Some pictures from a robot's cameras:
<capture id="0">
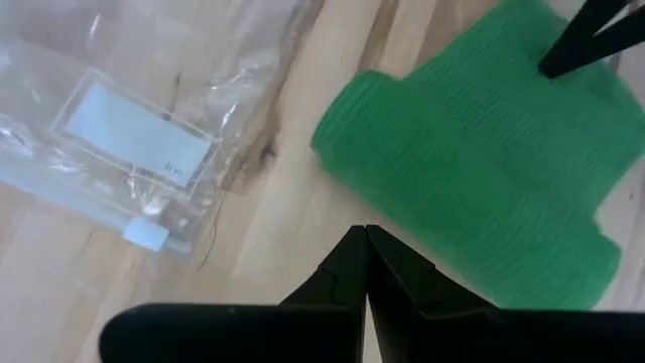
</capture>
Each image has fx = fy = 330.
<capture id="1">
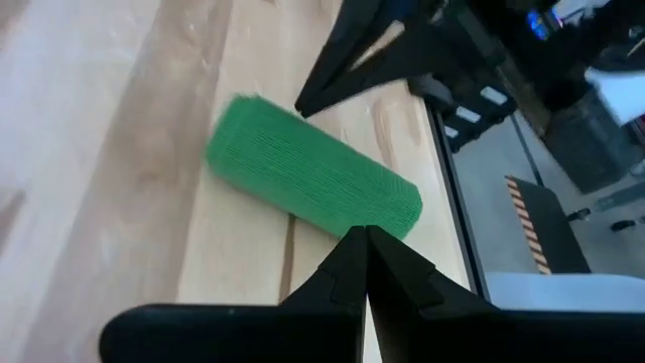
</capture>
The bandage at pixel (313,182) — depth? About 16.0 centimetres.
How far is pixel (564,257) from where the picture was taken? About 171.9 centimetres.
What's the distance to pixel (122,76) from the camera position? About 17.8 centimetres.
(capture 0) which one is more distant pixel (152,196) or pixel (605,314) Pixel (152,196).
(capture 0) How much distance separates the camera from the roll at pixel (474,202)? About 13.1 centimetres.
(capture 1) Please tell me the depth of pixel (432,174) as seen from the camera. About 27.1 centimetres.
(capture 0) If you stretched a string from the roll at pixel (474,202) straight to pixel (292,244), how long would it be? About 7.7 centimetres.
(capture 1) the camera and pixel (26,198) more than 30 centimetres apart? No.
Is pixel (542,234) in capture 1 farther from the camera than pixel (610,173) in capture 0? Yes.
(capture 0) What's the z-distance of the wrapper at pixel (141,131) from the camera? About 14.3 centimetres.
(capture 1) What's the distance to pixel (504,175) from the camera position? About 183.3 centimetres.
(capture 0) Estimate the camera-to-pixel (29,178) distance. About 13.7 centimetres.
